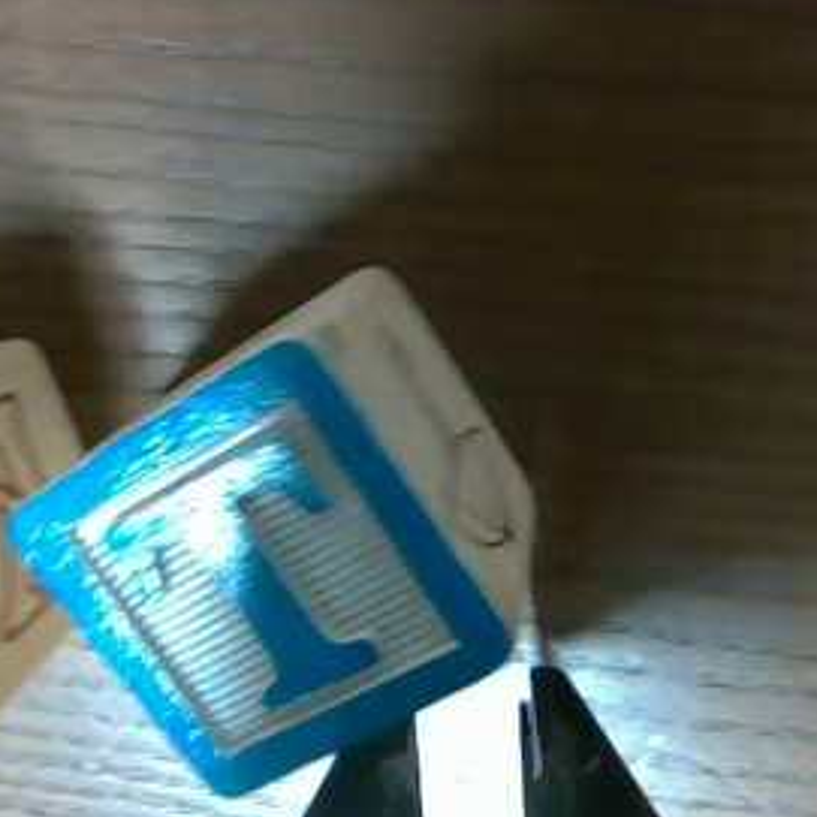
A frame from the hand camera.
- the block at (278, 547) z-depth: 3 in
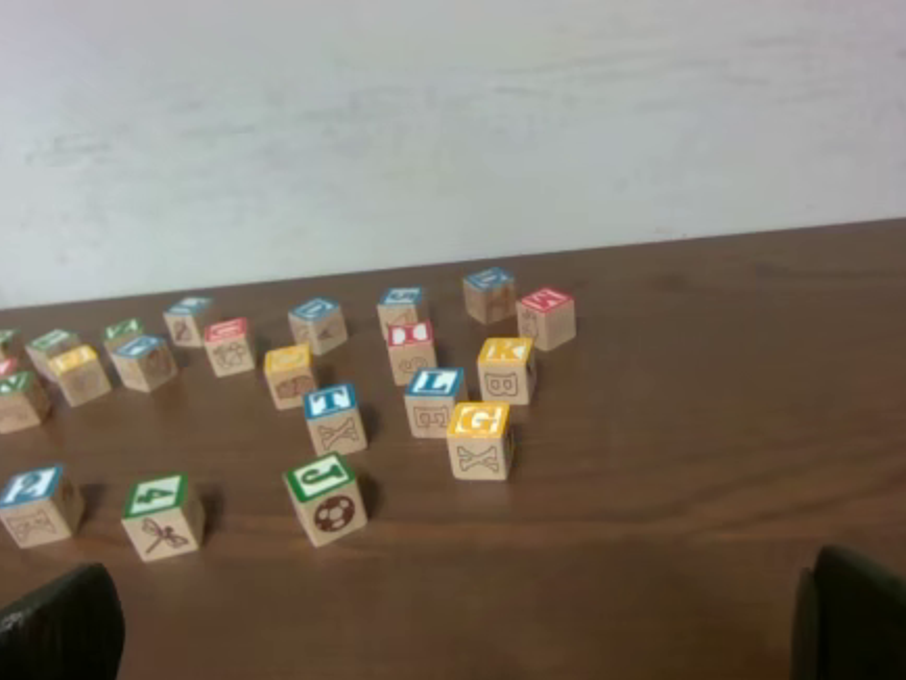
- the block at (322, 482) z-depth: 13 in
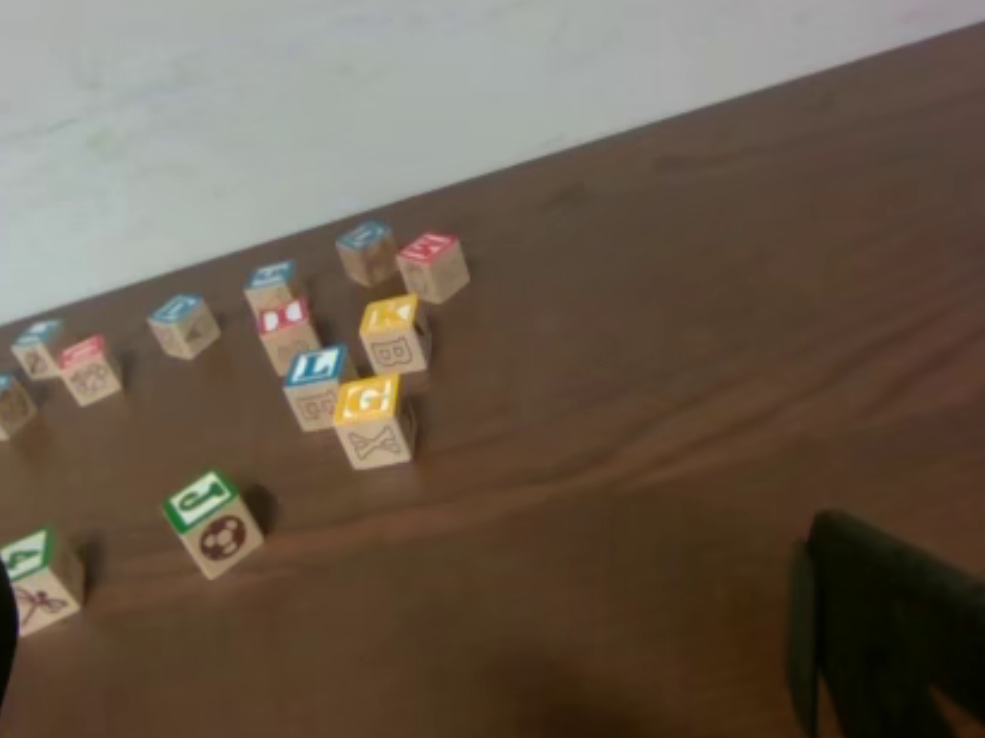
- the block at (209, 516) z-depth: 13 in
